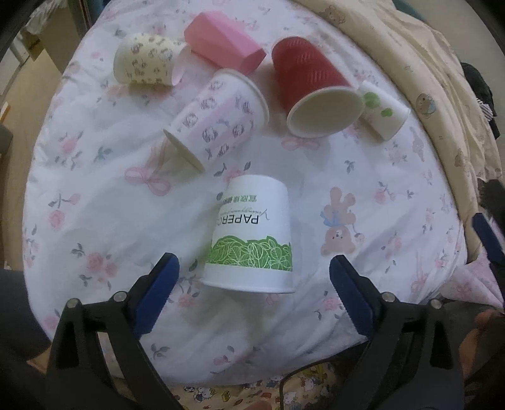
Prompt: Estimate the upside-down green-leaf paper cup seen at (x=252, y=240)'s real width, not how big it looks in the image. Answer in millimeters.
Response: 54mm.

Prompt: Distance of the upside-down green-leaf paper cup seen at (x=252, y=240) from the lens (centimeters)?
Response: 11.9cm.

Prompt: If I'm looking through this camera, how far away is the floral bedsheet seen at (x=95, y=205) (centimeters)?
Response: 13.7cm.

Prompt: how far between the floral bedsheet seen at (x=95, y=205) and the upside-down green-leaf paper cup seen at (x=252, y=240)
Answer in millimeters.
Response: 151mm.

